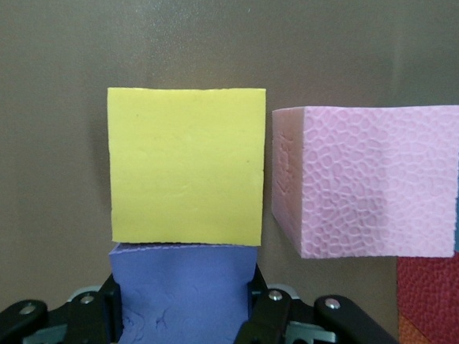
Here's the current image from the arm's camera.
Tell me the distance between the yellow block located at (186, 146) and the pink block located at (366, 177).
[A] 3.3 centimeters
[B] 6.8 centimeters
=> [B] 6.8 centimeters
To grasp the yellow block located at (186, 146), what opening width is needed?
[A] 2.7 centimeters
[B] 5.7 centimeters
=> [B] 5.7 centimeters
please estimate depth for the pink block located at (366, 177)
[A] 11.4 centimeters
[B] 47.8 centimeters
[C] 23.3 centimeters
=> [A] 11.4 centimeters
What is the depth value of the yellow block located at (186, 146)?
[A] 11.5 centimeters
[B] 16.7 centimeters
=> [A] 11.5 centimeters
